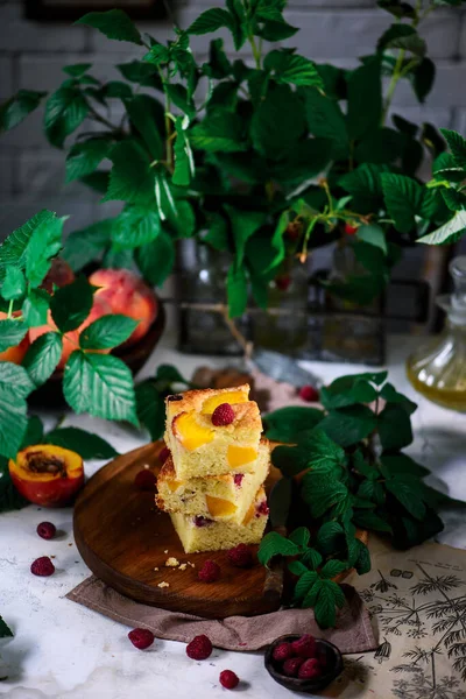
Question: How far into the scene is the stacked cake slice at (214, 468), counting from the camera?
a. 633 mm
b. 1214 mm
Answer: b.

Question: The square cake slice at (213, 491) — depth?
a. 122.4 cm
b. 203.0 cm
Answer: a.

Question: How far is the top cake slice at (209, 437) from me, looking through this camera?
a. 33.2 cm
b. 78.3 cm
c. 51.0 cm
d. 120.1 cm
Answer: d.

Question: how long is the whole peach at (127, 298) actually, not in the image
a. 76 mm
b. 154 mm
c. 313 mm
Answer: a.

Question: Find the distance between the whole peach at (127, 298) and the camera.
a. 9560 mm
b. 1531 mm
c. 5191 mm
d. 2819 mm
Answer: b.

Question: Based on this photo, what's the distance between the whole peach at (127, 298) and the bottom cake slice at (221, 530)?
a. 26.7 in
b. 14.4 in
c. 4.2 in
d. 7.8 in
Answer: b.

